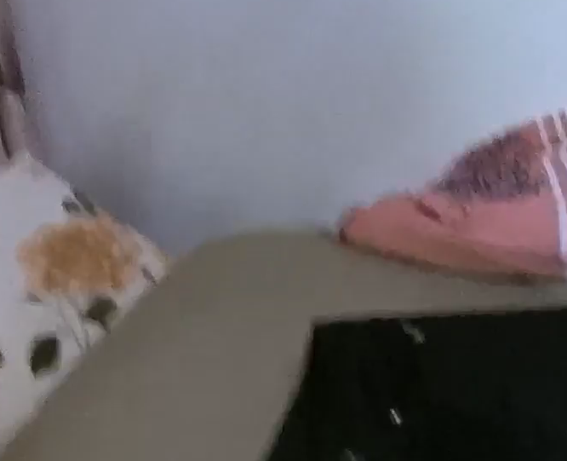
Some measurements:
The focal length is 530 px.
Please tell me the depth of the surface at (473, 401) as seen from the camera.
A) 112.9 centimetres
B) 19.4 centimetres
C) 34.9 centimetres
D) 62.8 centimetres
C)
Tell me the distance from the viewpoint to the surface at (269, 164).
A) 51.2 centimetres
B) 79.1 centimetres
B)
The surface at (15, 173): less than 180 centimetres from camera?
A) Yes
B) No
A)
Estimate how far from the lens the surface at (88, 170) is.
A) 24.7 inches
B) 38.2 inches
B)
